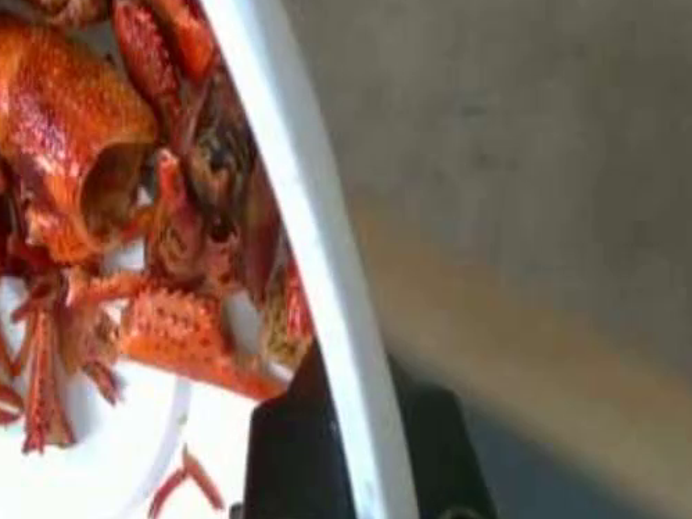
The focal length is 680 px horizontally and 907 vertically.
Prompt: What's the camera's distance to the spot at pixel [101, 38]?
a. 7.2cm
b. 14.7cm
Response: b.

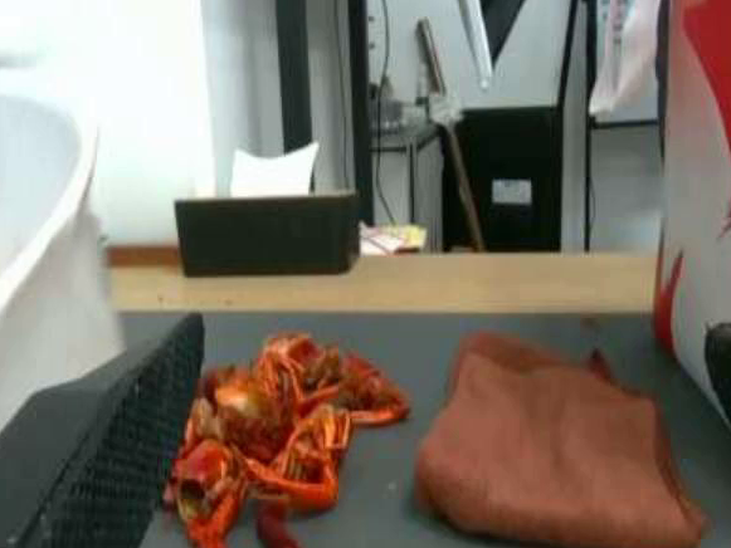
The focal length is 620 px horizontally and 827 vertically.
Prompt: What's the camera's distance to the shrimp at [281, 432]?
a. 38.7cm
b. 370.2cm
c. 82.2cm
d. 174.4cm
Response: a.

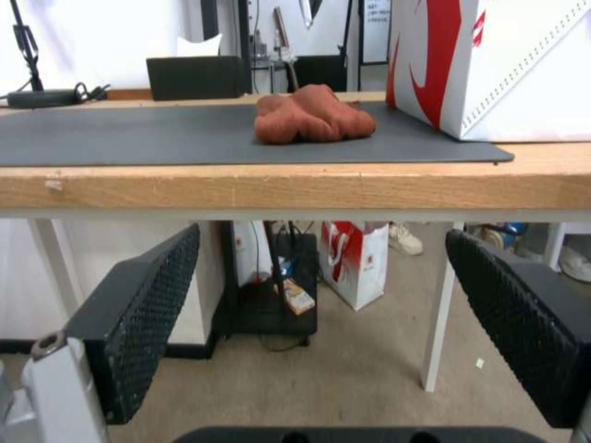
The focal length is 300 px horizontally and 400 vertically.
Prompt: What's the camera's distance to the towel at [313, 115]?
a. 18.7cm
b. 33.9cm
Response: b.

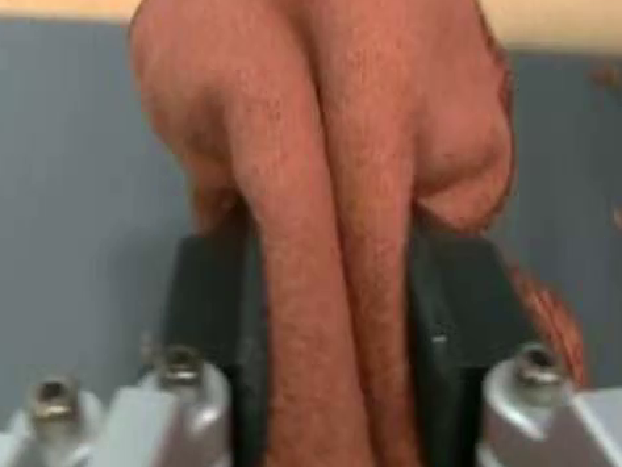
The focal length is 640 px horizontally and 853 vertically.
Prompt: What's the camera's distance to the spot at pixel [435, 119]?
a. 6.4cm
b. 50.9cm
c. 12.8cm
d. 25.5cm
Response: c.

